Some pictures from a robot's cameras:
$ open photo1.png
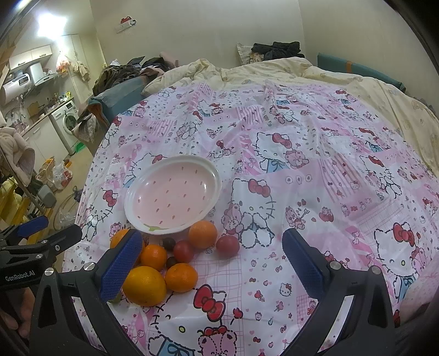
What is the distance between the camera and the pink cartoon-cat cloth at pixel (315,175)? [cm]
28.3 cm
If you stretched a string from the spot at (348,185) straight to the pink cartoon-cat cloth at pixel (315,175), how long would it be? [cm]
7.2 cm
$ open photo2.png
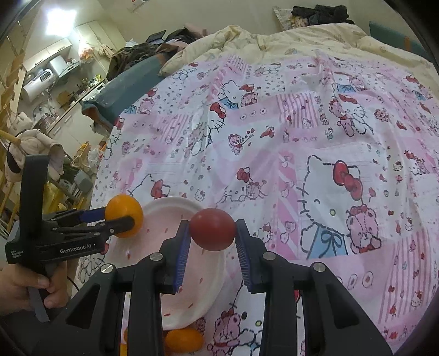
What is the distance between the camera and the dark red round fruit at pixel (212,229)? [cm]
11.0 cm
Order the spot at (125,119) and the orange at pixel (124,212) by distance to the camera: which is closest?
the orange at pixel (124,212)
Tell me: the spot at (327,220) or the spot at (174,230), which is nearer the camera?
the spot at (327,220)
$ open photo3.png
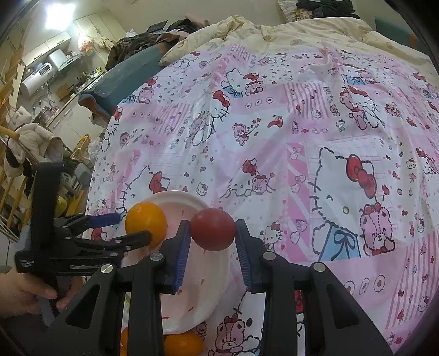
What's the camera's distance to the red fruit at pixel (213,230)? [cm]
10.5 cm
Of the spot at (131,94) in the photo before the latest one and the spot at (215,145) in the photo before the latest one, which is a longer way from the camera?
the spot at (131,94) in the photo before the latest one
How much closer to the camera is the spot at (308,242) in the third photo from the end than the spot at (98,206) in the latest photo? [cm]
8.0 cm
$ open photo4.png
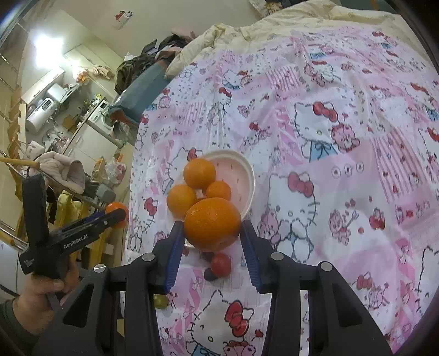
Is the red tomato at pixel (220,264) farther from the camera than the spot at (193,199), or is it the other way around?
the spot at (193,199)
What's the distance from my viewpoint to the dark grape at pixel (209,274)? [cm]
23.4 cm
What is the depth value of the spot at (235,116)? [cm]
38.0 cm
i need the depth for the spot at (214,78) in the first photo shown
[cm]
85.1 cm
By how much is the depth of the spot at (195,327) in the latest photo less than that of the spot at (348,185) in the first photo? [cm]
5.8 cm
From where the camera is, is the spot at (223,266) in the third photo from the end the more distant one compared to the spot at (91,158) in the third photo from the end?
no
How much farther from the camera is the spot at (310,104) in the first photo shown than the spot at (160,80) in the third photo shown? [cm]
7.0 cm
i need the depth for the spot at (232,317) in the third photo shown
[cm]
13.3 cm
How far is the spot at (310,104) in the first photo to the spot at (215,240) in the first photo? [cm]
56.3 cm
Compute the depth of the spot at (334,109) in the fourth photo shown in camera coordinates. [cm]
23.2 cm
